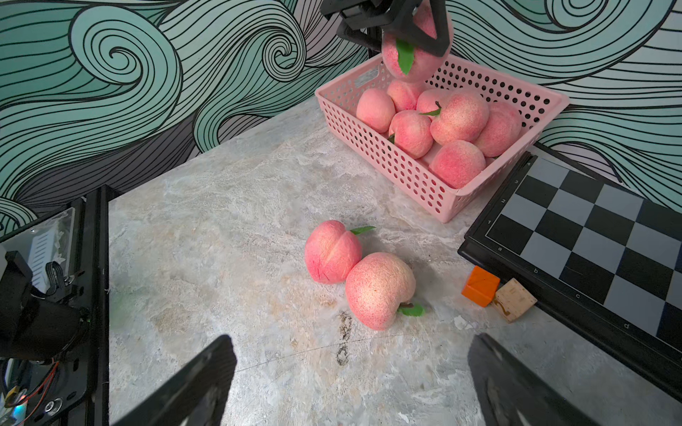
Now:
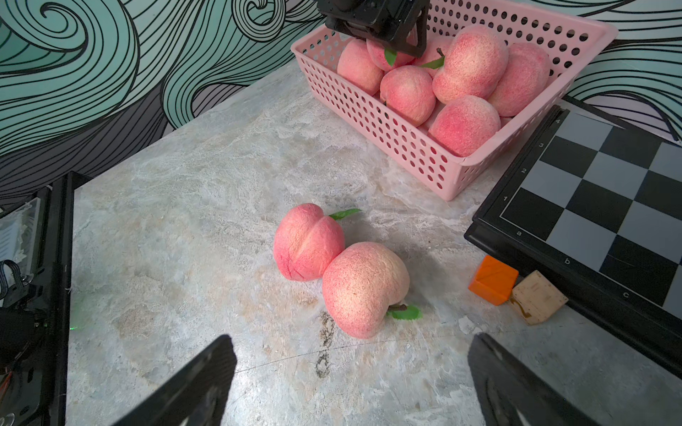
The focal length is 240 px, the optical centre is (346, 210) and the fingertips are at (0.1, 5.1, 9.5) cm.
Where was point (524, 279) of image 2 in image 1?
[504, 285]
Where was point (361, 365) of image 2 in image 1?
[375, 354]
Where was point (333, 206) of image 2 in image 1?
[348, 224]
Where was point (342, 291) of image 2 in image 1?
[365, 289]
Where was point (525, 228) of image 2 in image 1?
[504, 245]
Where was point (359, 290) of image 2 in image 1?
[379, 288]
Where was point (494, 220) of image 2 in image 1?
[481, 238]
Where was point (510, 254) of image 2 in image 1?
[493, 265]
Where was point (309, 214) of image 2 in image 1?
[335, 228]
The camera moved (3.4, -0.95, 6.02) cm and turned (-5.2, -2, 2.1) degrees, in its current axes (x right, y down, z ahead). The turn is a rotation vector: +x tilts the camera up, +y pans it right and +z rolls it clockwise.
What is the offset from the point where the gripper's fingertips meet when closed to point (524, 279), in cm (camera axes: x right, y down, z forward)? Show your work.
Match in image 1: (504, 285)
Lens distortion: small, but non-square pixels can throw off triangulation
Depth by eye ≈ 21.4 cm
Right of the camera ≈ 15.8 cm
Down from the camera ≈ 5.7 cm
Offset = (right, down, depth) - fingertips = (15.8, 5.7, 21.4) - (0.1, 5.1, 9.5) = (15.7, 0.6, 11.9) cm
Is that point where the fingertips would close? no
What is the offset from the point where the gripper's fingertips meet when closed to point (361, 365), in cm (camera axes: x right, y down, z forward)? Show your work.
Match in image 1: (375, 354)
Lens distortion: small
Without the rotation = (375, 354) rotated by (5.2, 2, -2.1) degrees = (387, 325)
Disparity in y = 325 - 365 = -40 px
Pixels from centre = 325 - 210 = 115 px
Depth = (focal length × move down - pixels from centre × move ahead) / disparity = (240 × (-0.95) - 115 × 6.02) / (-40) = (-228 - 692.3) / (-40) = -920.3 / (-40) = 23.0 cm
Right of the camera ≈ 1.4 cm
Down from the camera ≈ 13.8 cm
Offset = (right, down, depth) - fingertips = (1.4, 13.8, 23.0) - (0.1, 5.1, 9.5) = (1.3, 8.7, 13.5) cm
Is that point where the fingertips would close? no
